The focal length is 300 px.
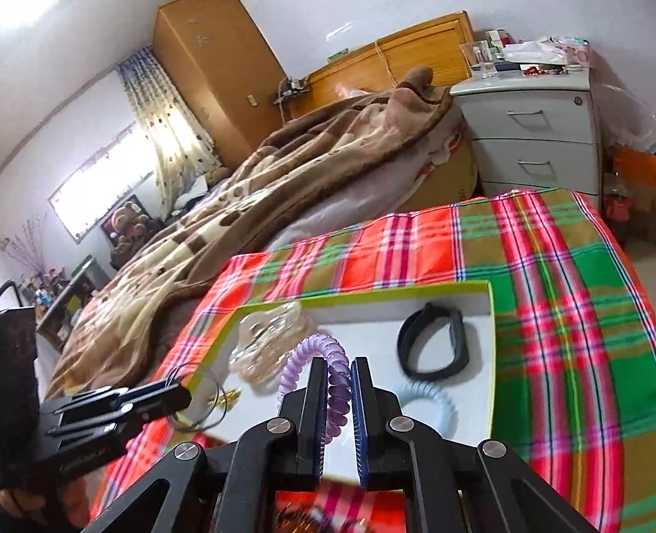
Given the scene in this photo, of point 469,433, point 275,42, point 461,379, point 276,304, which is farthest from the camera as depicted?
point 275,42

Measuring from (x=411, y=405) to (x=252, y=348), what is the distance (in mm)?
160

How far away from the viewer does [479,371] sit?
0.18 meters

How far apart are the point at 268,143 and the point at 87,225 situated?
6.357 feet

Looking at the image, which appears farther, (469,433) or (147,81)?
(147,81)

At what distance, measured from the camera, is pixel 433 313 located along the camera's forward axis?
0.23 meters

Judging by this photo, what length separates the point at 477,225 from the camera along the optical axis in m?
0.30

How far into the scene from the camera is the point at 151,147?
210.1cm

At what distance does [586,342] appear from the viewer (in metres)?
0.14

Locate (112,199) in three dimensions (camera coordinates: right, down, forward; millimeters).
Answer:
(-1902, -634, 2096)

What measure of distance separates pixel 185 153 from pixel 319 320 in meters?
2.61

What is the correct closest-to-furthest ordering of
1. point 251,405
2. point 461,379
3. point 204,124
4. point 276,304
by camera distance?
1. point 461,379
2. point 251,405
3. point 276,304
4. point 204,124

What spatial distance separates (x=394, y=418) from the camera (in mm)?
78

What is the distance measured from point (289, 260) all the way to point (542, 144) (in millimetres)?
696

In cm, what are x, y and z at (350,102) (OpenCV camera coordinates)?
(9.8, -77.4, 125.6)

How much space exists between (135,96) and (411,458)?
9.584 feet

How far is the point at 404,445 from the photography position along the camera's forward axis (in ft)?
0.22

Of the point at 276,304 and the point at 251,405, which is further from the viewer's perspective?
the point at 276,304

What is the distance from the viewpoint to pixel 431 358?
0.21 metres

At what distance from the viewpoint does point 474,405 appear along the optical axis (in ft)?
0.53

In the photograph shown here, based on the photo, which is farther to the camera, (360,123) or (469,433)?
(360,123)

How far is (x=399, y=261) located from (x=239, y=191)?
0.97 m

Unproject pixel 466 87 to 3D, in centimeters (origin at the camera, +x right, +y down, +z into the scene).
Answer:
(36.7, -49.5, 64.2)
